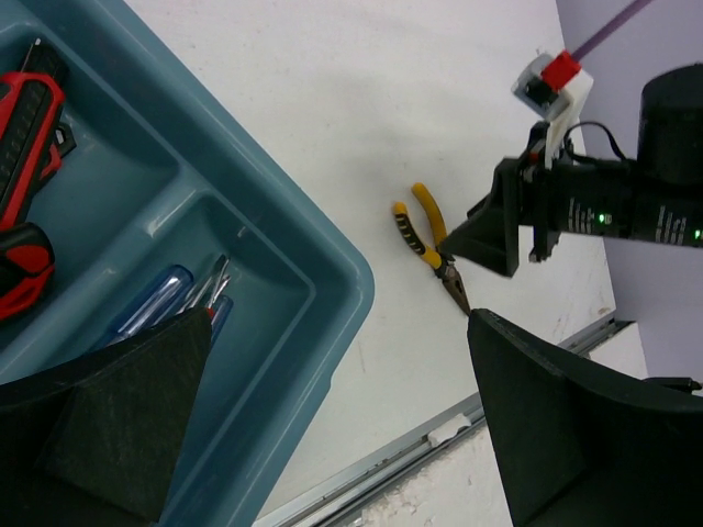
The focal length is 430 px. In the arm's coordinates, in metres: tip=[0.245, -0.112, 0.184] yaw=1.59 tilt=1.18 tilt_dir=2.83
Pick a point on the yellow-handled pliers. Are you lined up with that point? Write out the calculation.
Yellow-handled pliers: pixel (441, 262)
Where the gripper would land if lowered vertically: (178, 331)
Gap right in the image ≈ 0.265 m
Gap up in the image ≈ 0.077 m
Image right, in the arm's axes = (cos(yaw), sin(yaw)) = (cos(1.59), sin(1.59)) = (-0.019, 1.000)
Image up, in the arm's axes = (-sin(yaw), cos(yaw)) = (-1.000, -0.019)
Move = gap right × image right + gap up × image up = 0.265 × (-0.019, 1.000) + 0.077 × (-1.000, -0.019) = (-0.082, 0.264) m
Goal = tip + move = (0.245, -0.112) + (-0.082, 0.264) = (0.163, 0.152) m
Length of the move = √((-0.082)² + 0.264²) = 0.276 m
Lined up (within 0.02 m)? 0.276 ≥ 0.02, so no
